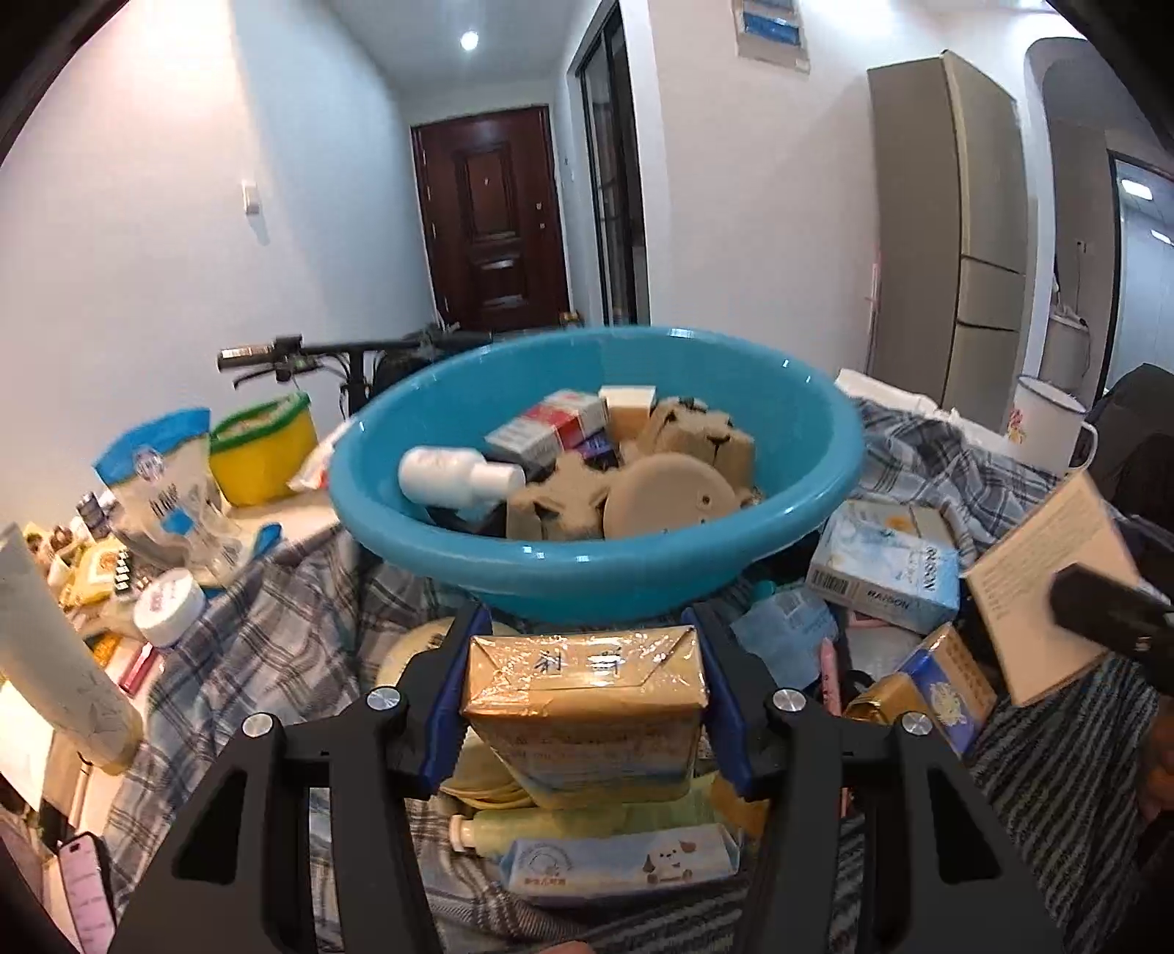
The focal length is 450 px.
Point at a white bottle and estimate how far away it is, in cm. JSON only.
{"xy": [456, 478], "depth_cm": 28.0}
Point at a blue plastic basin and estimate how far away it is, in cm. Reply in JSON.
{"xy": [587, 565], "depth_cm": 15.4}
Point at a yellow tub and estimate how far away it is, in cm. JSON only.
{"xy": [257, 456], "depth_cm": 37.6}
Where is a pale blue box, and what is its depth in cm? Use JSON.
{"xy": [888, 573], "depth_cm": 19.4}
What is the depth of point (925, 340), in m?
1.283
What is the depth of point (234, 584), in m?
0.262
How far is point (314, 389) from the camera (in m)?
1.270
